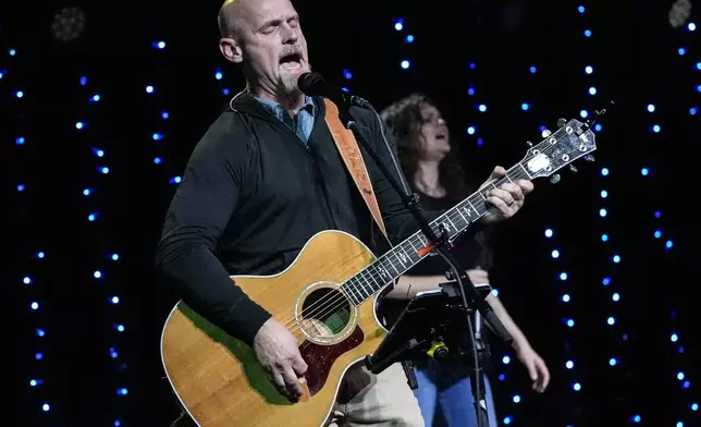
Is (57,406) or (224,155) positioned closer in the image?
(224,155)

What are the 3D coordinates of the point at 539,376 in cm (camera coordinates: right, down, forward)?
(83, 72, 816)

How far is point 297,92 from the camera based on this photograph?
6312 millimetres

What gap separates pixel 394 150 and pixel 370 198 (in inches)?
11.8

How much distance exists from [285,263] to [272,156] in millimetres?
400

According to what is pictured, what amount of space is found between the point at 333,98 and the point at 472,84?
405 centimetres

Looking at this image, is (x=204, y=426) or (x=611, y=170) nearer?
(x=204, y=426)

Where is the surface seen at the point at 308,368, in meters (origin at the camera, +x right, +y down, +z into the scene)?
(-0.13, 0.47, 5.64)

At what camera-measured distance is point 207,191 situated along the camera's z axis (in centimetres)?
586

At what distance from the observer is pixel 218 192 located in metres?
5.89

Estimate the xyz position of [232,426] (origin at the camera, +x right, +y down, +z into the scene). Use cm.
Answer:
(-36, 65, 563)

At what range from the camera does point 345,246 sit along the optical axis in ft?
19.3

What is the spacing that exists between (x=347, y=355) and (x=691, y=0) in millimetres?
4906

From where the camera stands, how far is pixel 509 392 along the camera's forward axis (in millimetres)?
9633

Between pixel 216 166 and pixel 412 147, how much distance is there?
2699 mm

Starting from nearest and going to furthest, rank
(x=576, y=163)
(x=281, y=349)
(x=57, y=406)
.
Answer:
(x=281, y=349) < (x=57, y=406) < (x=576, y=163)

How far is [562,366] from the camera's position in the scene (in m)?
9.68

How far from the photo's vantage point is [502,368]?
9.59m

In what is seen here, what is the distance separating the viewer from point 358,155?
6.38 meters

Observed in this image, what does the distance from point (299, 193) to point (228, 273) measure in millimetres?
461

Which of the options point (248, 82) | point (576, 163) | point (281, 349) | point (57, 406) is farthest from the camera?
point (576, 163)

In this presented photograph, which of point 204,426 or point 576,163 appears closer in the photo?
point 204,426

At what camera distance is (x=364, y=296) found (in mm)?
5785
